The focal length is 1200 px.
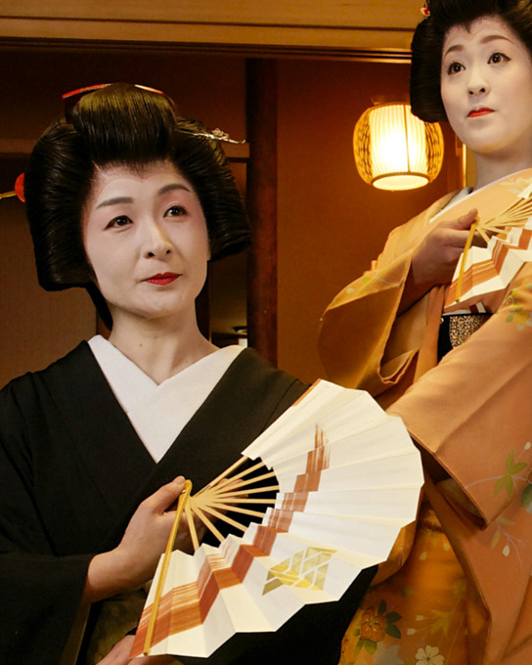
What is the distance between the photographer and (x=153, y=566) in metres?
1.56

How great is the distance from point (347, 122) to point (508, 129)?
3258mm

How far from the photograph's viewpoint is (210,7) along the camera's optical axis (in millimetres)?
3439

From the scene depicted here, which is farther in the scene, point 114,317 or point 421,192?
point 421,192

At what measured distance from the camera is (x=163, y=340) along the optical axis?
1864 mm

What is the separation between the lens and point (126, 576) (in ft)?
5.10

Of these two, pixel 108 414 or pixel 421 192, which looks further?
pixel 421 192

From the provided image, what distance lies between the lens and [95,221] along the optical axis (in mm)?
1876

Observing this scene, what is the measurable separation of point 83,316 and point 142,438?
3.64m

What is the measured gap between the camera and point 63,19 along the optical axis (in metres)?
3.42

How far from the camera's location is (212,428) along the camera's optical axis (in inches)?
68.2

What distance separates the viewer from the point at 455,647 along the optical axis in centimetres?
197

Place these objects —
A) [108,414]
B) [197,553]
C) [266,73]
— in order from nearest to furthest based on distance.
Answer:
1. [197,553]
2. [108,414]
3. [266,73]

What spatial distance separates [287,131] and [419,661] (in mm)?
3673

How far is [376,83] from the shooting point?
537cm

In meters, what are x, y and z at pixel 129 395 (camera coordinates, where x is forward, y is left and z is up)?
(1.80, 0.20, -0.10)

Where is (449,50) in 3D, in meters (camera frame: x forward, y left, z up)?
(2.26, -0.34, 0.52)

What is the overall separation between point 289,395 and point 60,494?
0.38 m

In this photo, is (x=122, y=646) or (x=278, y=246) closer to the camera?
(x=122, y=646)

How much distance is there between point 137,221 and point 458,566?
0.79 metres

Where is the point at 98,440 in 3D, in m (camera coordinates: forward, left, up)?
(1.75, 0.24, -0.16)

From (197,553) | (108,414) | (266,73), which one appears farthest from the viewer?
(266,73)

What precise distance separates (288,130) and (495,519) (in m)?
3.66
